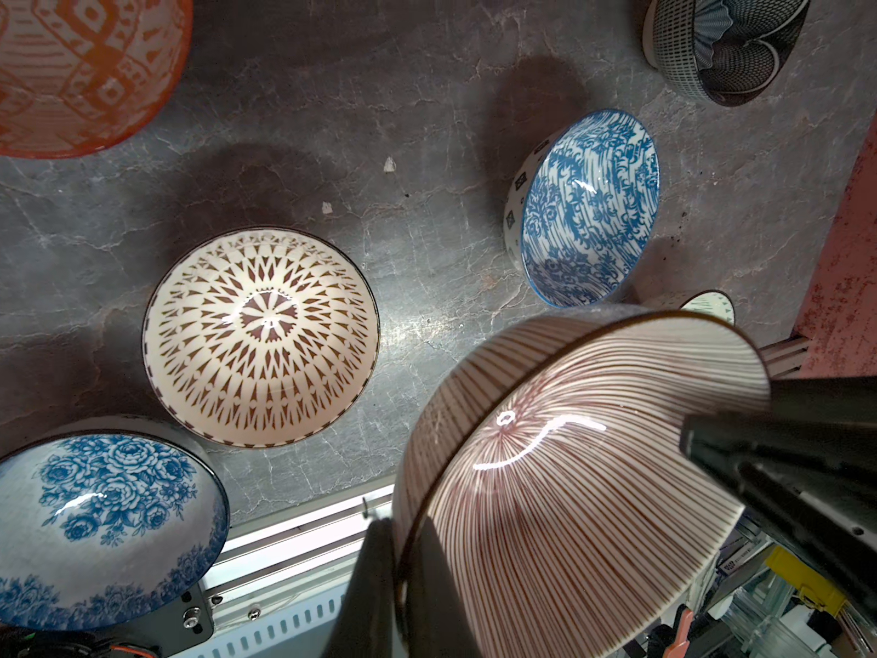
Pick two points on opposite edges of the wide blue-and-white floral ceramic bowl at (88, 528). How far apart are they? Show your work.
True size ≈ 10.1 cm
Edges: (64, 435), (104, 626)
Size in the image = √((104 - 64)² + (626 - 435)²) = 195 px
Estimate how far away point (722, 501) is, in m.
0.121
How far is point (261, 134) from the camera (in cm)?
20.5
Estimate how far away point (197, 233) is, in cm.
20.9
